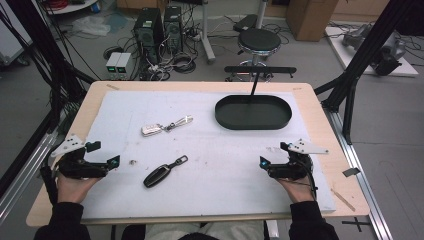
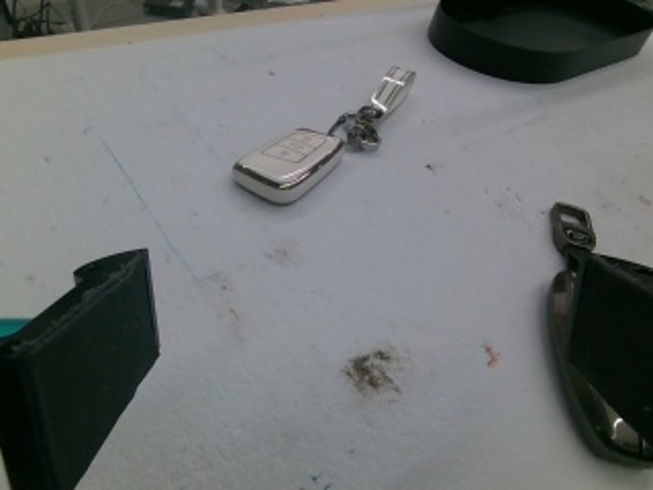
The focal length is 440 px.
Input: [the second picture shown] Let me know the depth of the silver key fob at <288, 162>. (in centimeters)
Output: 24.8
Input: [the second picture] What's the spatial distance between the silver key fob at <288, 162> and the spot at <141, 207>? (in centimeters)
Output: 8.3
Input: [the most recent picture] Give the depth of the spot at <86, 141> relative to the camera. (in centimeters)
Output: 26.4
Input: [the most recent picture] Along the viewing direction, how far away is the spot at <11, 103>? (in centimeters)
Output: 28.2
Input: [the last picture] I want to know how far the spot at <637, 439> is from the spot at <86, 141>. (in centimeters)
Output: 31.0
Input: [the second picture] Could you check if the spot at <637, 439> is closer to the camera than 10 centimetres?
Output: no
